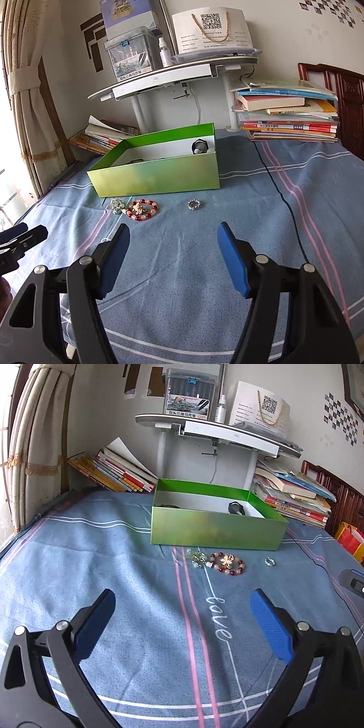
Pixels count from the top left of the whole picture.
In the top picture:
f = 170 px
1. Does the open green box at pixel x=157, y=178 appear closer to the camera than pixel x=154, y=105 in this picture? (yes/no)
yes
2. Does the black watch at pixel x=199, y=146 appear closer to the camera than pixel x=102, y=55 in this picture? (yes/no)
yes
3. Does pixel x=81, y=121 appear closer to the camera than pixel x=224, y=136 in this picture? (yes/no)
no
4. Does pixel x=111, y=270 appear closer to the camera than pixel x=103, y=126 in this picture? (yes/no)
yes
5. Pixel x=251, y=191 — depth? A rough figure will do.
28 cm
